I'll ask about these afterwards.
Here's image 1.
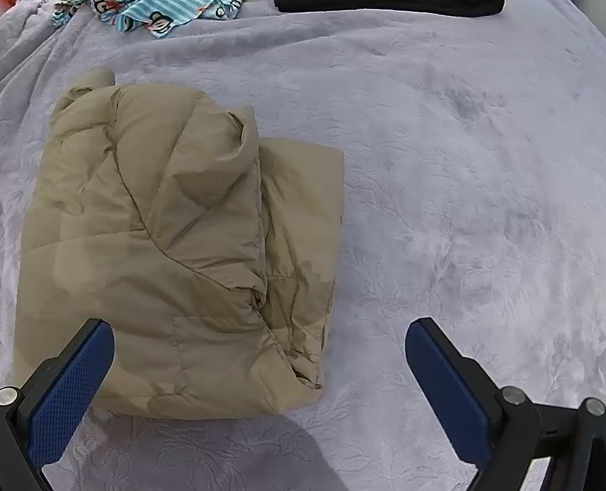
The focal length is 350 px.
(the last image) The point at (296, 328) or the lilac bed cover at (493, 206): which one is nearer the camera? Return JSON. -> {"estimate": "point at (296, 328)"}
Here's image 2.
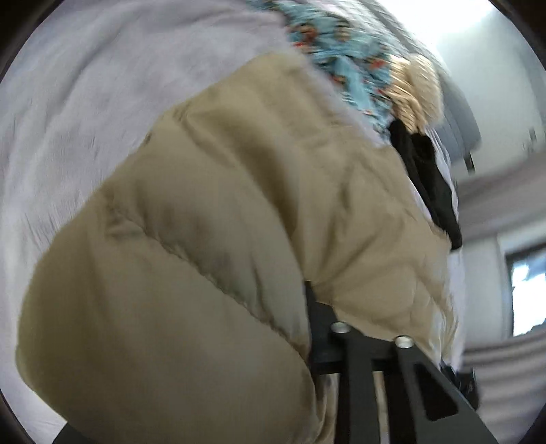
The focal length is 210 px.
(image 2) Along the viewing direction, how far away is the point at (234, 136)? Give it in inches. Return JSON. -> {"estimate_in": 4.6}
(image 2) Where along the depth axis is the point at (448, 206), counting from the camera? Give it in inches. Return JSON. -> {"estimate_in": 21.0}
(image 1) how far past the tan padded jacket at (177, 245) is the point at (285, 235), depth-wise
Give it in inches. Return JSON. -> {"estimate_in": 1.7}
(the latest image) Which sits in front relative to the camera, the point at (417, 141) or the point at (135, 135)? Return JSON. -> {"estimate": "point at (135, 135)"}
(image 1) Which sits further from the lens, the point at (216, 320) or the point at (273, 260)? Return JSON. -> {"estimate": "point at (273, 260)"}
